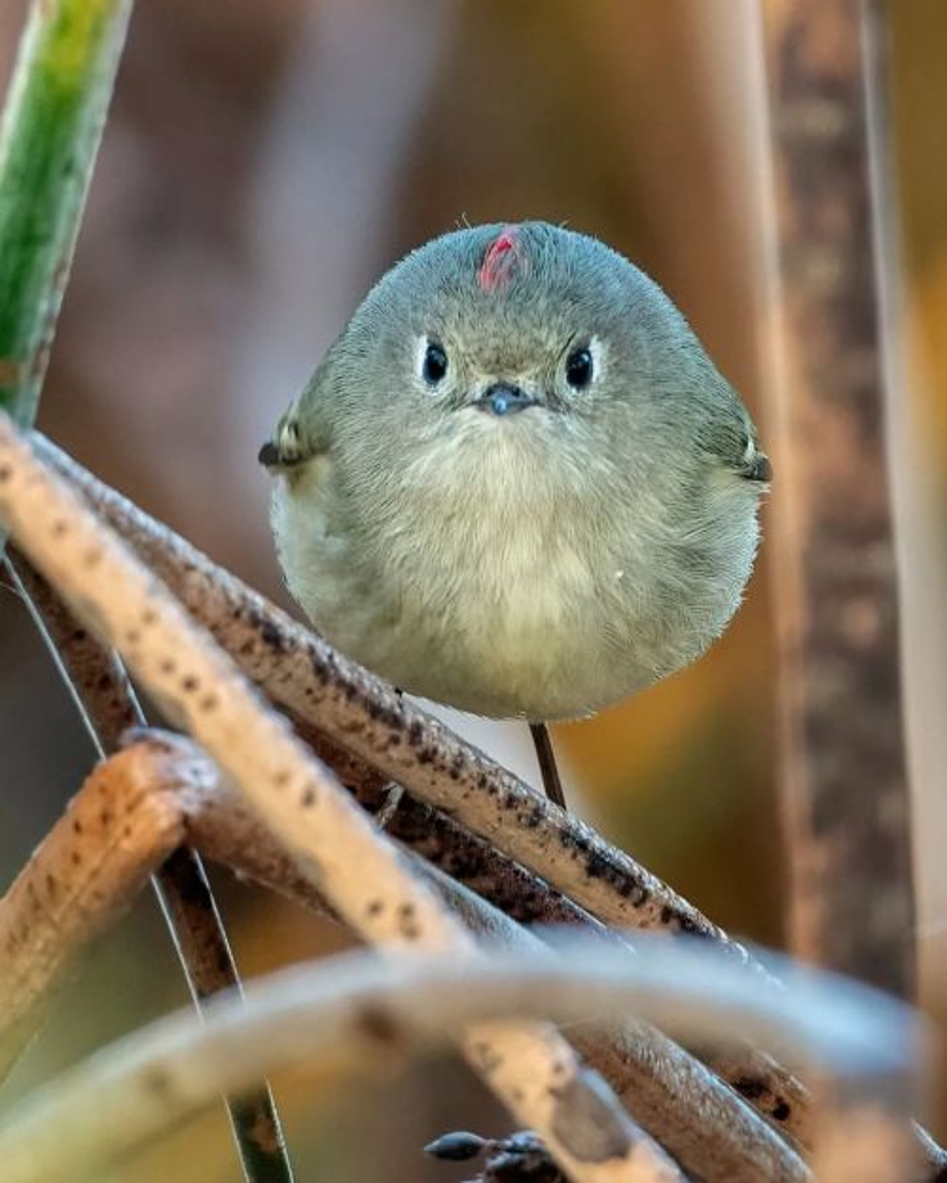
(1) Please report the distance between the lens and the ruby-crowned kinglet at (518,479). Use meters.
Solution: 0.319 meters
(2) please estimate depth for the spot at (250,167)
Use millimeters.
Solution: 451 millimeters
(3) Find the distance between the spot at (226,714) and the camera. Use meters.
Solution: 0.207 meters
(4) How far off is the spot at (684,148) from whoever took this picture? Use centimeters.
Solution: 44.8 centimeters
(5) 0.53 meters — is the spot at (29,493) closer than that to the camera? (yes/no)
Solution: yes
